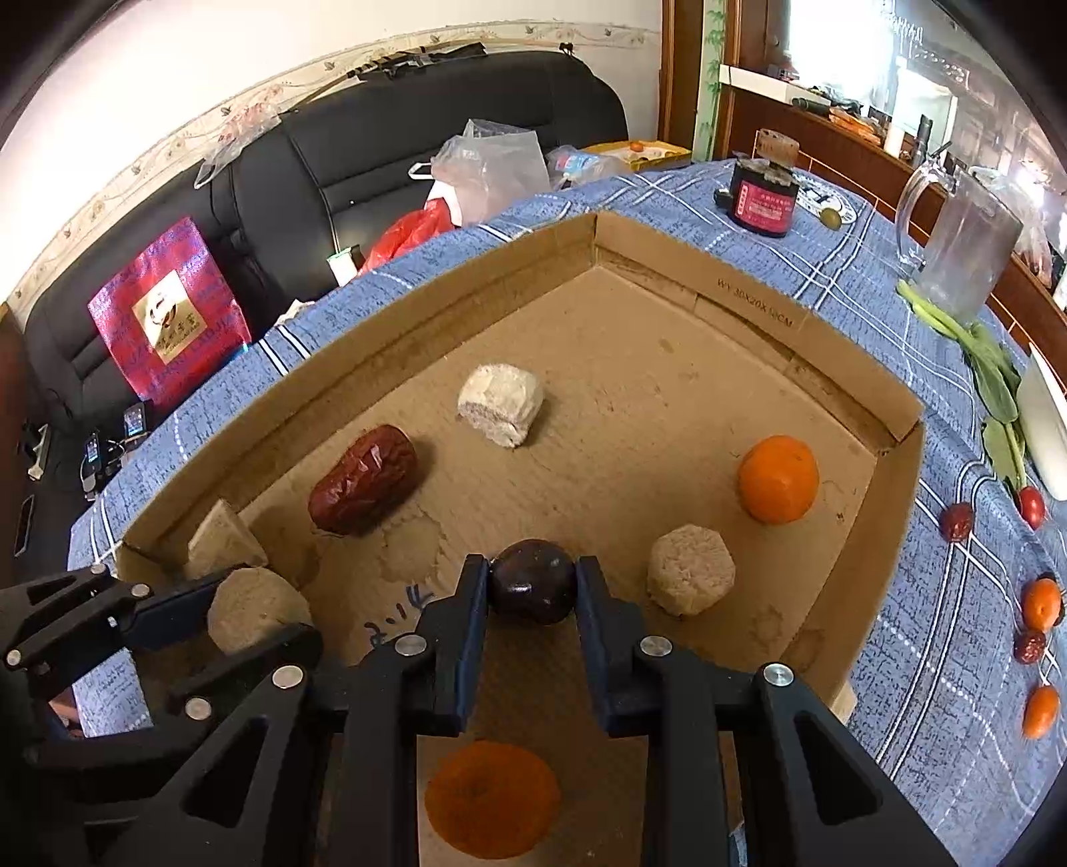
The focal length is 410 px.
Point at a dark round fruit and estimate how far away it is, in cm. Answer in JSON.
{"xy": [533, 587], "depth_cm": 11.1}
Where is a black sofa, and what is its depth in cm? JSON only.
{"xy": [401, 153], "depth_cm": 71.8}
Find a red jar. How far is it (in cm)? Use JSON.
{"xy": [763, 199], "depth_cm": 23.4}
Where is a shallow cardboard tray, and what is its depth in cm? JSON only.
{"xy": [413, 321], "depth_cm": 17.3}
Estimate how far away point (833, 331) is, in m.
0.14
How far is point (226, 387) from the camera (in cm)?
18.5
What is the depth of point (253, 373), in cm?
18.5
